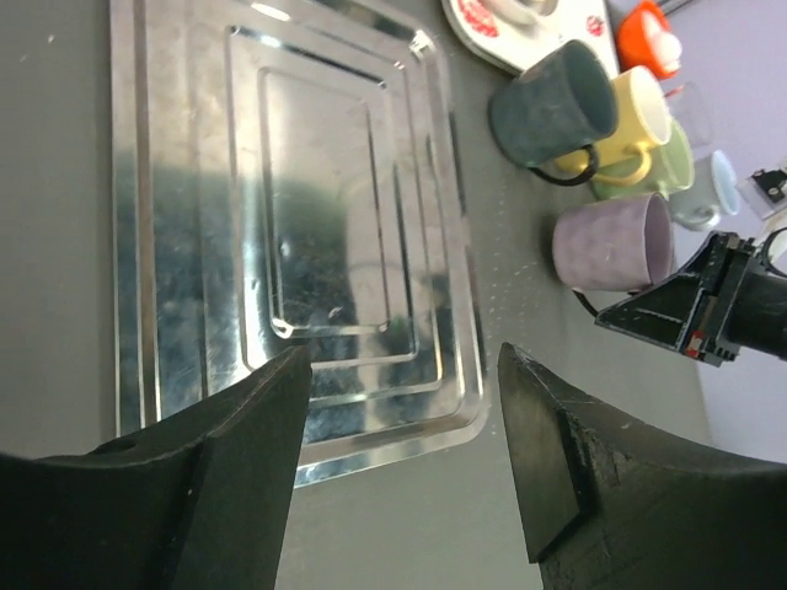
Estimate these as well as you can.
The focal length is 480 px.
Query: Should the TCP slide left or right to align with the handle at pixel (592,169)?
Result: Right
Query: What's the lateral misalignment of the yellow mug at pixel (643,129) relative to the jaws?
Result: 22.7 centimeters to the right
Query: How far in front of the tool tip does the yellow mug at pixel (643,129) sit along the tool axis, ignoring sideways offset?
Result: Roughly 33.2 centimeters
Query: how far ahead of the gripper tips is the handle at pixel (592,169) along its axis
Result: Roughly 28.0 centimeters
